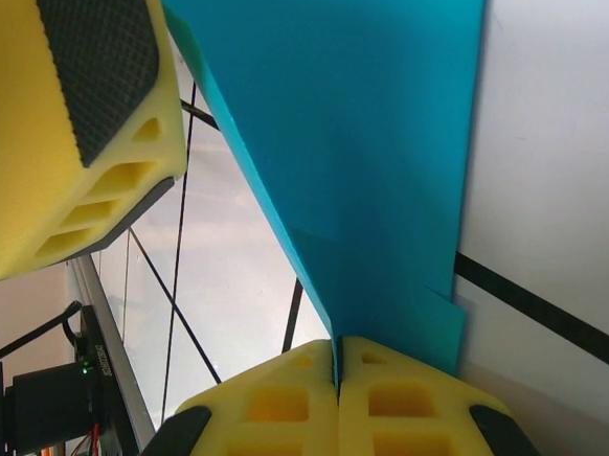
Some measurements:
| nearest to gripper (the tile near [147, 309] | the teal paper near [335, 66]) | The teal paper. |
